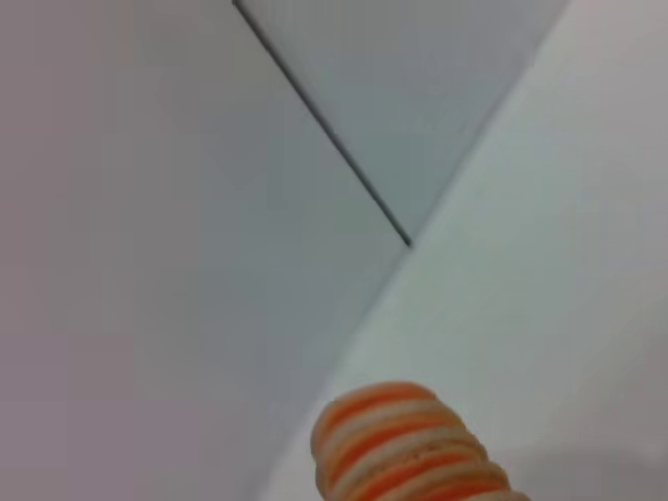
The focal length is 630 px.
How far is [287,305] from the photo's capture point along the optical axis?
340 mm

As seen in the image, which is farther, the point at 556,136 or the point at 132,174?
the point at 556,136

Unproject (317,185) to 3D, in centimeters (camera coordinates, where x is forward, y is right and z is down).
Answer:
(33.3, -0.5, -3.6)

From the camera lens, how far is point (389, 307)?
38.7 cm

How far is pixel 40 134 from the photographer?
9.62 inches

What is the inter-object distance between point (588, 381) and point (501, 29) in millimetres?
219

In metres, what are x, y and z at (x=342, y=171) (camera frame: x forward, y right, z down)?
(0.341, 0.009, -0.044)

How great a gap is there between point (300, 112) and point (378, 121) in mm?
53

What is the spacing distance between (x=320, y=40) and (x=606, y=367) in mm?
207

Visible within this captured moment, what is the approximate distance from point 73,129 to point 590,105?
291 mm

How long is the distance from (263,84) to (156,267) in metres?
0.098

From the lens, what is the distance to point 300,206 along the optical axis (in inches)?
12.94

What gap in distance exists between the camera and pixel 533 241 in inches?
14.07

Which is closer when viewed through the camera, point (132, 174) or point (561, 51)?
point (132, 174)

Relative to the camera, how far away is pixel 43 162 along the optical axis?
24.8 cm

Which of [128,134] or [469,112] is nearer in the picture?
[128,134]

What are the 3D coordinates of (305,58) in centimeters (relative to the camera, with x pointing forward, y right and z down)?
(30.3, -1.0, -9.2)

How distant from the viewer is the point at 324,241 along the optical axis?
345 mm

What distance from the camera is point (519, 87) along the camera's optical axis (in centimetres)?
42.0

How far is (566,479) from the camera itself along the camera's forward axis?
0.956 feet

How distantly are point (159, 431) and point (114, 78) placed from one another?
0.546 feet
